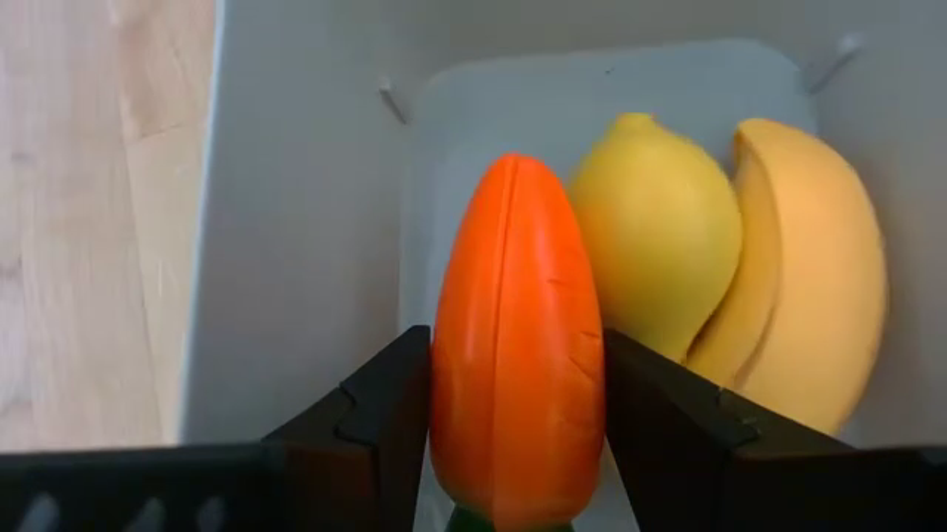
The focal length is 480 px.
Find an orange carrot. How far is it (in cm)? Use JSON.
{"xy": [517, 340], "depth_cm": 8.9}
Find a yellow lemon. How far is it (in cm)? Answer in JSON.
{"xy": [657, 234], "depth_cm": 10.1}
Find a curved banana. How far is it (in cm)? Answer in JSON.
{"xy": [801, 266], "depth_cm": 10.3}
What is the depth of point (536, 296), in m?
0.090
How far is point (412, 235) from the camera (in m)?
0.149
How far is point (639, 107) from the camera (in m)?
0.143
